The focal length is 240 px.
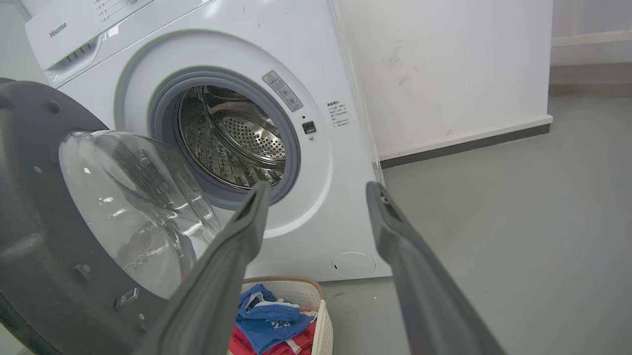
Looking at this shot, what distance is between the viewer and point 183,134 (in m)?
0.628

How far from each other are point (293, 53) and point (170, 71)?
24.4 centimetres

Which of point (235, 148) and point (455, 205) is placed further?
point (235, 148)

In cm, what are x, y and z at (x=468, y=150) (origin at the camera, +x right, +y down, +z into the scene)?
(66.2, -10.5, 103.0)

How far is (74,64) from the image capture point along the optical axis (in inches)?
17.58

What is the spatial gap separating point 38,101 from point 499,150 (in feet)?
4.179

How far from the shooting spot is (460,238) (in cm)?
70.6

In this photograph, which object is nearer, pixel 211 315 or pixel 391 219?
pixel 211 315

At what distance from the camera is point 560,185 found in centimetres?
72.7

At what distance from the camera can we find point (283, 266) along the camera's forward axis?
2.249ft

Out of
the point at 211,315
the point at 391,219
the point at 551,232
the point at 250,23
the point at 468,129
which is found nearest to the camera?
the point at 211,315

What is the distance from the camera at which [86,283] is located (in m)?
0.217

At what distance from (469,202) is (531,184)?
20.3 cm

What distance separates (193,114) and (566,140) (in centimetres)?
134.3

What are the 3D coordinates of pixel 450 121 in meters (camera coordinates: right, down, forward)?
(0.554, -0.217, 0.977)

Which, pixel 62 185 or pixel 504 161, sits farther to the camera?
pixel 504 161

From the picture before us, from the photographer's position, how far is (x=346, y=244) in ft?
1.971

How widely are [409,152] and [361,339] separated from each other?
2.516 feet

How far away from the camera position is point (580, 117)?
94.4 centimetres

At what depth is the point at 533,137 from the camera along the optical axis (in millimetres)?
949

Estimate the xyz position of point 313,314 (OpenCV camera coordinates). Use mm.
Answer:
(2, 328, 570)

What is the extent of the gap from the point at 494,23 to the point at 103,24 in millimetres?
1071

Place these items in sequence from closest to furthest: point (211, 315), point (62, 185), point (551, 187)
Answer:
1. point (211, 315)
2. point (62, 185)
3. point (551, 187)
